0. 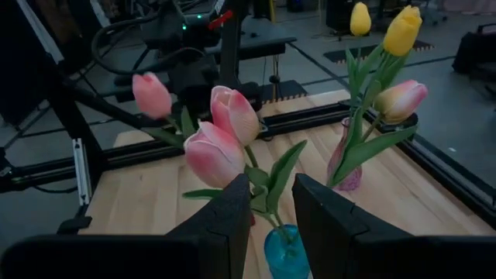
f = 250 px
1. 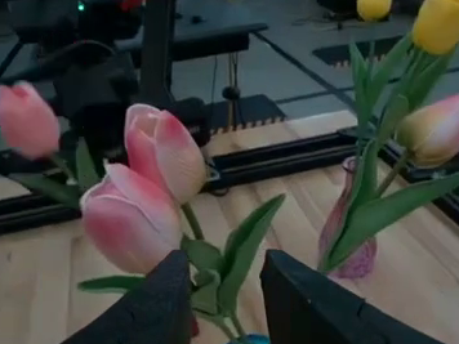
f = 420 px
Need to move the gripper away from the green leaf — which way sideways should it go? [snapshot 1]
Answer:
right
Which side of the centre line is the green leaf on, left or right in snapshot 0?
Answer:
left
